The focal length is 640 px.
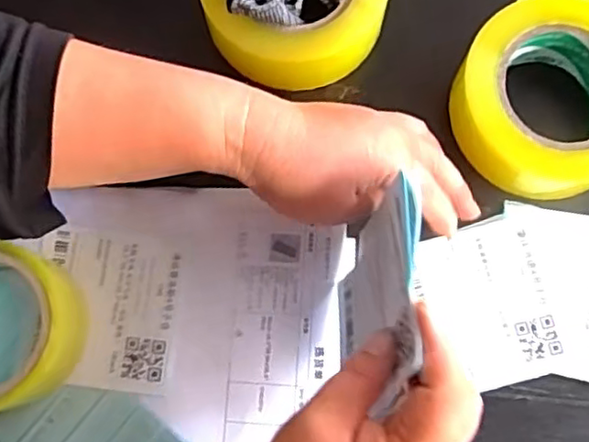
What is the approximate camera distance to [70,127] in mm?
332

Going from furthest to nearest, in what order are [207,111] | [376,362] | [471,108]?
1. [471,108]
2. [207,111]
3. [376,362]

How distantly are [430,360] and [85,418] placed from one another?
23.7 centimetres

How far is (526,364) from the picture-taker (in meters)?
0.407

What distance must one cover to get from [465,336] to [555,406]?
71 millimetres

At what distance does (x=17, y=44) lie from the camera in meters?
0.325

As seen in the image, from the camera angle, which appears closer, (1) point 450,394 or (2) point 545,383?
(1) point 450,394

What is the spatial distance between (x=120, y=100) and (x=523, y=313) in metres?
0.282

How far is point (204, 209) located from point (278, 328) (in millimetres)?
94

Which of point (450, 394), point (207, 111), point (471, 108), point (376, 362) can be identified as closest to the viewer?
point (450, 394)

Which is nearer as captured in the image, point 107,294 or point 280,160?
point 280,160

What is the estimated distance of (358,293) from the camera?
1.281ft

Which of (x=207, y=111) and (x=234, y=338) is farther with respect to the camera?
(x=234, y=338)

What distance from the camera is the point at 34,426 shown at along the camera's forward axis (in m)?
0.404

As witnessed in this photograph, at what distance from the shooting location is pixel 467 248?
0.423 m

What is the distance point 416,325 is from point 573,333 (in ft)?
0.574

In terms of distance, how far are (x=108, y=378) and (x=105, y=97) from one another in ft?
0.601

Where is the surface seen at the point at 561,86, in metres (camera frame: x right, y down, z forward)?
(0.193, -0.097, 0.453)

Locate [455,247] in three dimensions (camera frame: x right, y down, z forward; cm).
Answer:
(10.8, 1.8, 42.4)

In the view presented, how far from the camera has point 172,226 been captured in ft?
1.402

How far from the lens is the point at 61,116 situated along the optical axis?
32.9 centimetres

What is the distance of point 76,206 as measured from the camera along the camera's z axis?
0.432 metres

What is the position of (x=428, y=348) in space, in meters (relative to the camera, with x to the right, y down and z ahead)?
(0.059, 0.056, 0.281)
